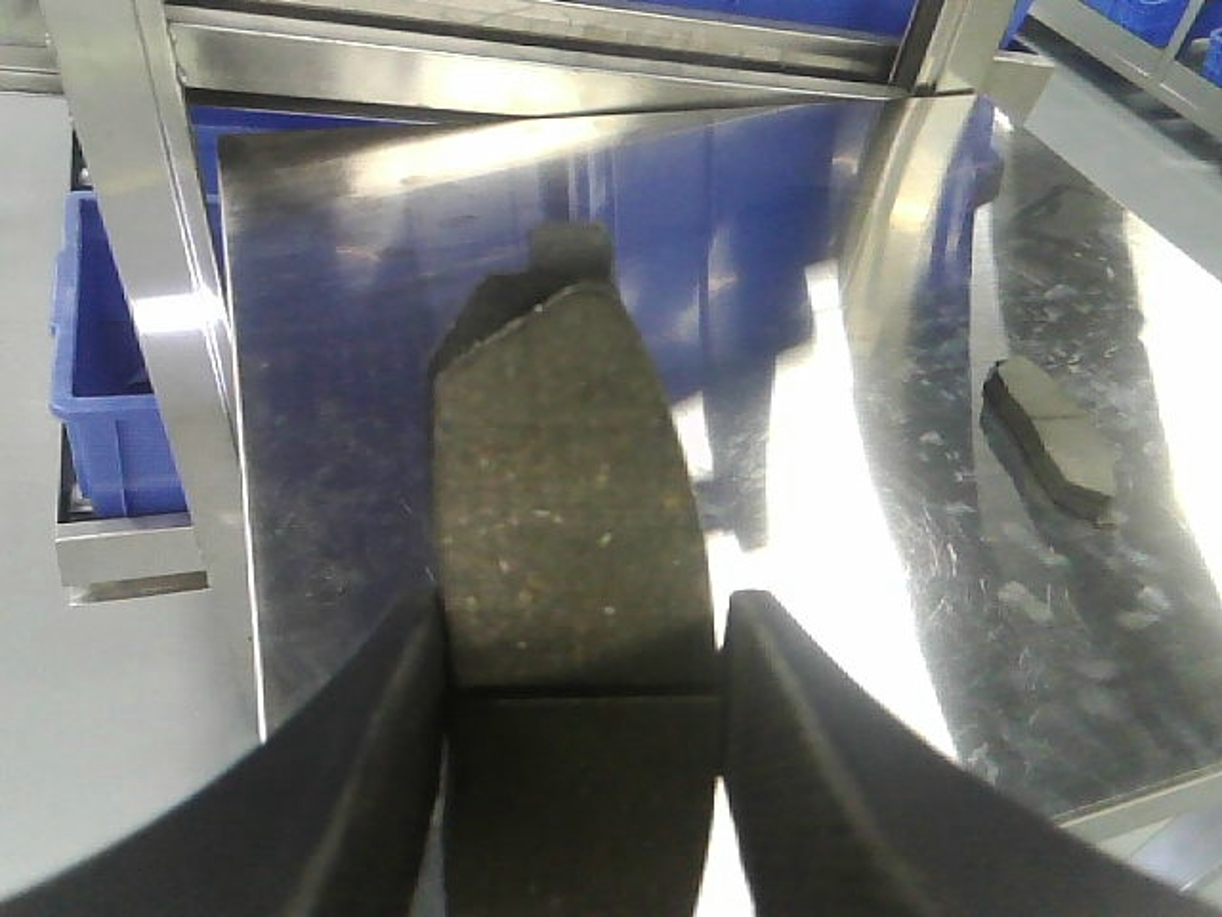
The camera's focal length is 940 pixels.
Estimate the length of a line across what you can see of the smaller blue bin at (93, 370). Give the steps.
Real size ≈ 28.0 cm
Opposite edges: (59, 257), (137, 515)
Apparent size = sqrt((137 - 59)^2 + (515 - 257)^2) = 270 px
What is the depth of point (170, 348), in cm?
70.7
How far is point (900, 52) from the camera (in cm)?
79.6
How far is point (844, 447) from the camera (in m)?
0.470
